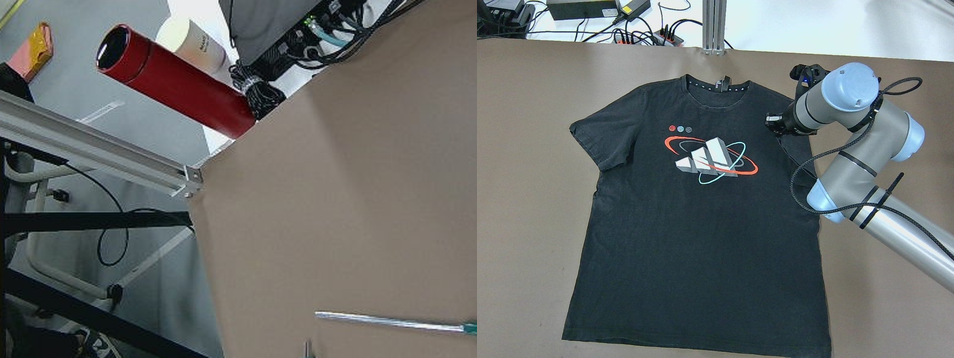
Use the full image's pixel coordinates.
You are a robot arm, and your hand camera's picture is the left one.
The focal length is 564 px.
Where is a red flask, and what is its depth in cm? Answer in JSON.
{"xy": [174, 77], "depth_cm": 69.4}
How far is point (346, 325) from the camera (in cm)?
53.3
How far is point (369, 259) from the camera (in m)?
0.542
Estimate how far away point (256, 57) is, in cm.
76.4
